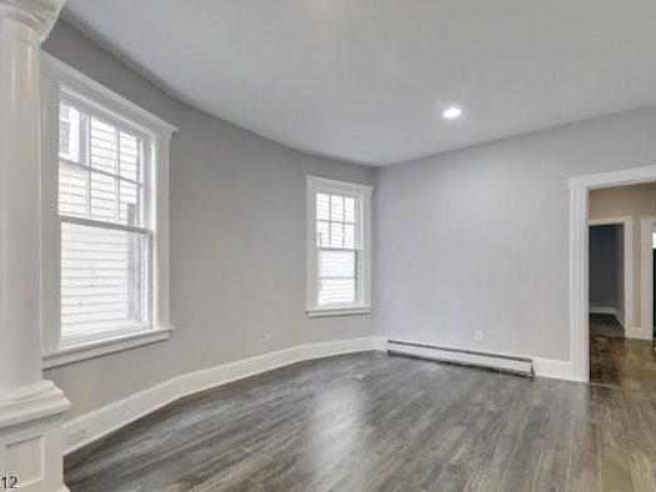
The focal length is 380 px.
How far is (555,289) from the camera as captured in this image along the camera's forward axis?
154 inches

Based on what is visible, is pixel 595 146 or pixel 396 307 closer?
pixel 595 146

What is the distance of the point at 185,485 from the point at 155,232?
195 centimetres

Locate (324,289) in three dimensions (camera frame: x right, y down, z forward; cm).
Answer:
(-4, 60, 525)

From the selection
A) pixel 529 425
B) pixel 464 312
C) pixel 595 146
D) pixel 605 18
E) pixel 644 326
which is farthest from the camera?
pixel 644 326

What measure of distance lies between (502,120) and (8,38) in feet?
12.5

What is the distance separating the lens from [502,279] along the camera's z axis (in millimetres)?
4326

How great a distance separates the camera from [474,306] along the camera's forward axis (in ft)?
15.0

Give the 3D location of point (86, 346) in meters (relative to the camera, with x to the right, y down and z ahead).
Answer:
(-1.62, 0.68, 2.67)

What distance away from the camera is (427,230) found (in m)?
5.04

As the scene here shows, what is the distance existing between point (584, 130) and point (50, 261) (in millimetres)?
4736

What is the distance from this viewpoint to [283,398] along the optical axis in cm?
347

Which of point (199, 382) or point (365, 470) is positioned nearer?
point (365, 470)

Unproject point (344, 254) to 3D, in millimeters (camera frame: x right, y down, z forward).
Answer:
(243, 118, 5480)

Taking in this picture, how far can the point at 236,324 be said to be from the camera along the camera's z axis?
4119 mm

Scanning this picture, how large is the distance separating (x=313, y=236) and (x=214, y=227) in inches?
59.3

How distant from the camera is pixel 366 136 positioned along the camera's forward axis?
437cm

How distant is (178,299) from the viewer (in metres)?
3.53

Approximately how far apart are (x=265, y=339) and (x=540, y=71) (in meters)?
3.75

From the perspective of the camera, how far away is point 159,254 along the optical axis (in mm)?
3322

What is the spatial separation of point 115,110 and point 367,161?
326cm

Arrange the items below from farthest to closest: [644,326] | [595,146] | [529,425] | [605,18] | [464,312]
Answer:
[644,326], [464,312], [595,146], [529,425], [605,18]

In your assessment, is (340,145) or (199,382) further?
(340,145)
